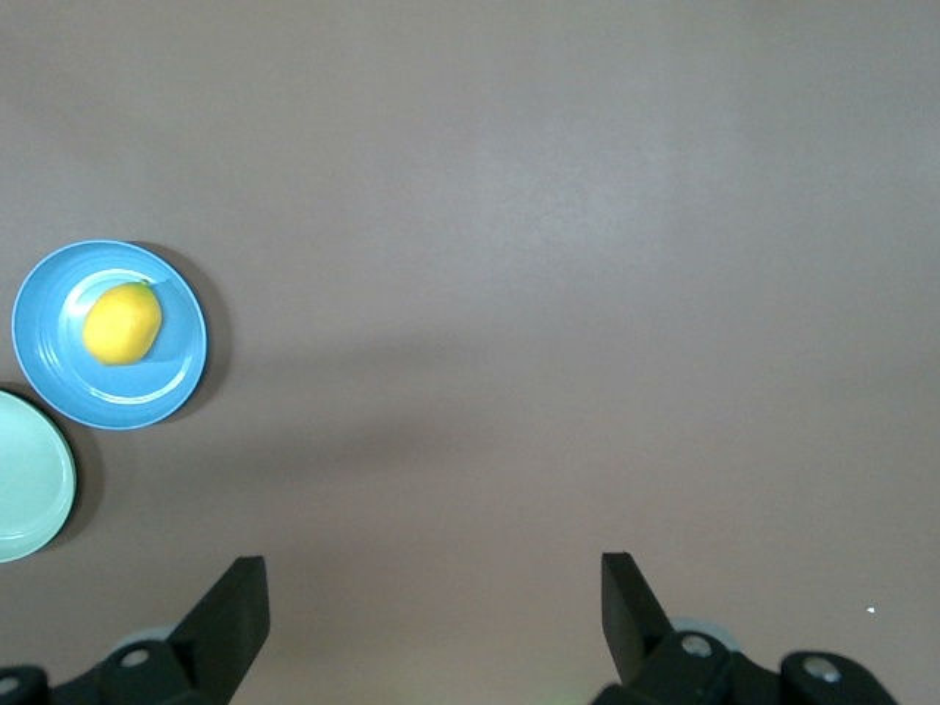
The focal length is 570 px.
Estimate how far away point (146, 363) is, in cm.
60.1
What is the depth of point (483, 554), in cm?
64.4
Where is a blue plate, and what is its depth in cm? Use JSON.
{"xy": [166, 388], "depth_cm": 60.3}
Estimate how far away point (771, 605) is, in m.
0.654
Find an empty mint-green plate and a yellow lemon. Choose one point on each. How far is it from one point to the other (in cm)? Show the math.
Empty mint-green plate: at (27, 476), depth ~ 62.1 cm
Yellow lemon: at (122, 325), depth ~ 54.5 cm
Difference across the image ~ 22.4 cm
Depth difference = 62.1 - 54.5 = 7.6 cm
Straight-line distance = sqrt(difference across the image**2 + depth difference**2) = sqrt(22.4**2 + 7.6**2) = 23.7 cm
